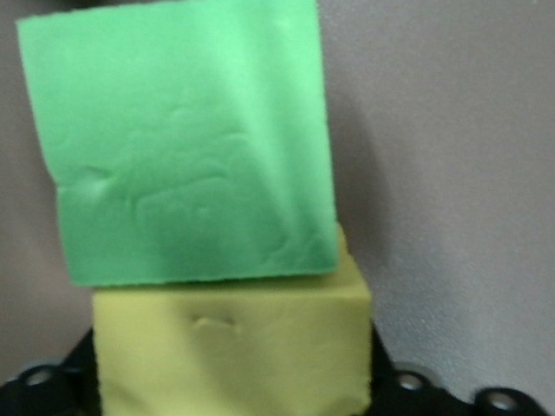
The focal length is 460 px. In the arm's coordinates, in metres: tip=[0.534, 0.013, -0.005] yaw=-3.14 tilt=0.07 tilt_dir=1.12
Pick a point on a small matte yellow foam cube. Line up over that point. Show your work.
Small matte yellow foam cube: at (253, 363)
Going straight down, the gripper lands at: (238, 338)
Error right in the picture ≈ 0.010 m
Error up in the picture ≈ 0.027 m, ignoring height (the point only appears below the landing spot because of the viewpoint)
Picture right, in the arm's axes = (cos(yaw), sin(yaw)) = (cos(-3.14), sin(-3.14)) = (-1.000, -0.002)
Picture up, in the arm's axes = (-sin(yaw), cos(yaw)) = (0.002, -1.000)
Move = error right · picture right + error up · picture up = 0.010 · (-1.000, -0.002) + 0.027 · (0.002, -1.000) = (-0.010, -0.027) m
New position = tip + move = (0.534, 0.013) + (-0.010, -0.027) = (0.524, -0.014) m
Distance to move = √((-0.010)² + (-0.027)²) = 0.029 m
Lined up before moving (within 0.02 m)? 0.029 ≥ 0.02, so no
